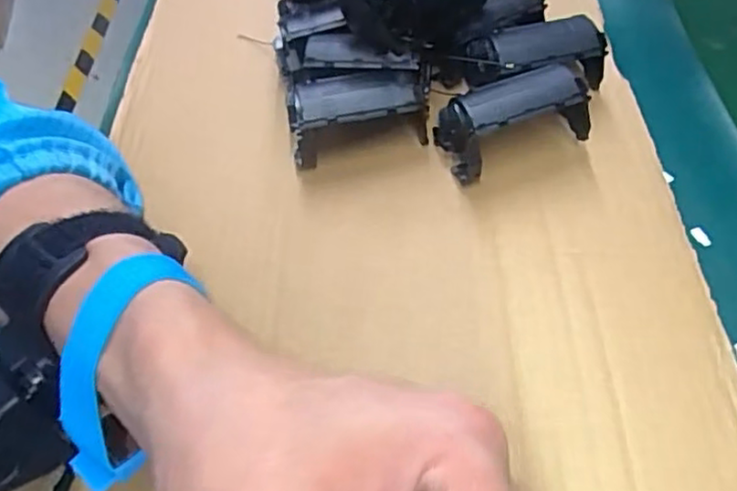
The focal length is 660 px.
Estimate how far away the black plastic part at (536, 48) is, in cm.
36.5
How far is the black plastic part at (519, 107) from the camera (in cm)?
33.6
